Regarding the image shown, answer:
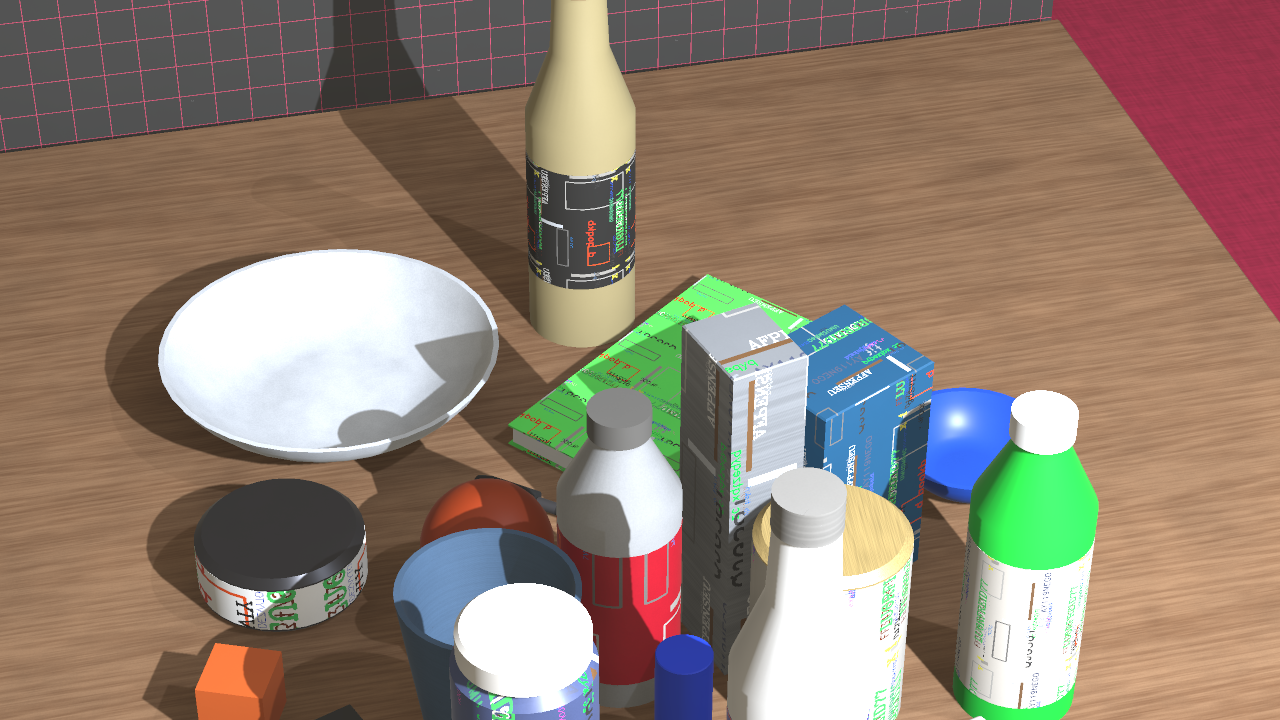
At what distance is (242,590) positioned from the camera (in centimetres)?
136.0

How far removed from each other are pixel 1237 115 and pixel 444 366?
2049 mm

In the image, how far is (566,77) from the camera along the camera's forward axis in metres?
1.475

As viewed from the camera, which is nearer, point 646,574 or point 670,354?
point 646,574

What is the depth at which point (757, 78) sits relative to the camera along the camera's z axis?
1.799m

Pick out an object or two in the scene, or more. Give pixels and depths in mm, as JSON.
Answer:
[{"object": "can", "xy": [281, 555], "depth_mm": 1371}]

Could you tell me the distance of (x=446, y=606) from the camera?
130.4 centimetres

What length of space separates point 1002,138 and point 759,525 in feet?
1.775

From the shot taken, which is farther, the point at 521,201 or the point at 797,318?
the point at 521,201

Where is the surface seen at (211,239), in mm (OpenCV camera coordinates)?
(-254, -71, 1651)

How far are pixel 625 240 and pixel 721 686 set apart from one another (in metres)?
0.297

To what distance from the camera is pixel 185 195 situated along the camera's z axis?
5.538ft

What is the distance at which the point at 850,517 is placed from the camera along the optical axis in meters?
1.280

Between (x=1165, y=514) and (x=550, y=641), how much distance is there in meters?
0.431

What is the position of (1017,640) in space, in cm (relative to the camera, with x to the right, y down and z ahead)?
(17.5, 13.0, 129.0)

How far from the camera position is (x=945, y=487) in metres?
1.431

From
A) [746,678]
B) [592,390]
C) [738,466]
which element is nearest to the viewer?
[746,678]

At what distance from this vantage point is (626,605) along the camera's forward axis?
4.255ft
